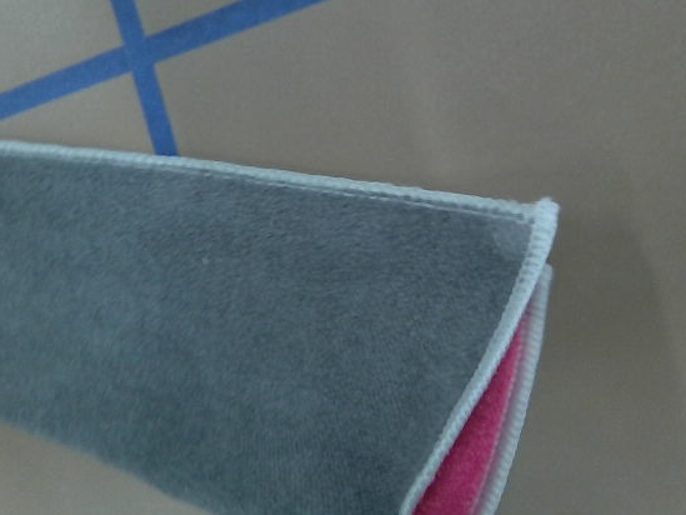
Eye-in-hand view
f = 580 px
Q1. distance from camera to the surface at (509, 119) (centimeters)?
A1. Approximately 17.8 centimeters.

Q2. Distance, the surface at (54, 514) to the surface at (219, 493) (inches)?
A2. About 3.9 inches apart.

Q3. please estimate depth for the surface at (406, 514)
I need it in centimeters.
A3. Approximately 15.9 centimeters.

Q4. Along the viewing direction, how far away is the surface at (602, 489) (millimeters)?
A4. Its depth is about 191 millimeters.

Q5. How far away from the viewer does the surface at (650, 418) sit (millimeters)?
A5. The depth is 183 millimeters.

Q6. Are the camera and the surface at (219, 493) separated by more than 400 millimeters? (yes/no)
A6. No

